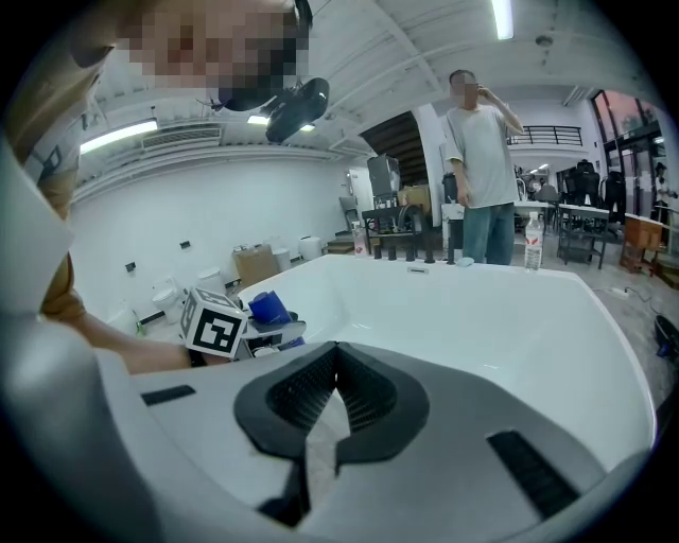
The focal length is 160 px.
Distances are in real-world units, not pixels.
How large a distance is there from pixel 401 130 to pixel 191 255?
4.905 metres

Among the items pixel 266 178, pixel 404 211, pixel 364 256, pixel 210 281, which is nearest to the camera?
pixel 404 211

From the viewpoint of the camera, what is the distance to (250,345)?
21.2 cm

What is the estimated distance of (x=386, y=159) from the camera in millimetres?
2832

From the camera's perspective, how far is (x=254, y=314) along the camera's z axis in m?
0.261

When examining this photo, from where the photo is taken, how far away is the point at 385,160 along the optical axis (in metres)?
2.848

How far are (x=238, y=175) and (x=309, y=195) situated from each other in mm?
1748

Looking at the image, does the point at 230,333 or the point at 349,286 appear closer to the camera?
the point at 230,333

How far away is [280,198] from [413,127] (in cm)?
329.4

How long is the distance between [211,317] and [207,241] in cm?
336.4

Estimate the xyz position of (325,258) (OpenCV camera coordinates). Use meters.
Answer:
(-0.109, -0.055, 1.238)

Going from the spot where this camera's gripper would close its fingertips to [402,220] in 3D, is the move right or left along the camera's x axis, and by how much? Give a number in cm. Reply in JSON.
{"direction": "right", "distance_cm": 25.0}

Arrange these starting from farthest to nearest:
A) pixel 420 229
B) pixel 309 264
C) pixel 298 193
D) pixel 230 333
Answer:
pixel 298 193 → pixel 420 229 → pixel 309 264 → pixel 230 333

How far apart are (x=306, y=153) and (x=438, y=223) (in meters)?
3.208

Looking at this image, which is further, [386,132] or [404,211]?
[386,132]

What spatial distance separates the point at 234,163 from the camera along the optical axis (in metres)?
2.621

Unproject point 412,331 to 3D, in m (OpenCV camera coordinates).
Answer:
(0.411, 0.373, 0.818)

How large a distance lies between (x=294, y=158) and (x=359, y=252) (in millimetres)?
3720

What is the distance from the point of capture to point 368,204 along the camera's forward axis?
5281 mm

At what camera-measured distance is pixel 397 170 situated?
3068mm

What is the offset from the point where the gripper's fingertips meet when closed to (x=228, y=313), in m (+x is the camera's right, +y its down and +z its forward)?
(-0.131, 0.007, 0.065)

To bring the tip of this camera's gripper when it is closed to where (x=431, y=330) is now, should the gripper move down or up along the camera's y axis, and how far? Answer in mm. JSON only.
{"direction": "down", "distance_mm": 289}

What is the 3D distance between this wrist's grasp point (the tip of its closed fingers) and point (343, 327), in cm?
108.3

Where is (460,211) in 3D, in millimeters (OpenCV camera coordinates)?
(1610, -711, 1758)

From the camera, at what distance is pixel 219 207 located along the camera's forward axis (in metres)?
2.578

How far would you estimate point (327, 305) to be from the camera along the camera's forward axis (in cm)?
111.5
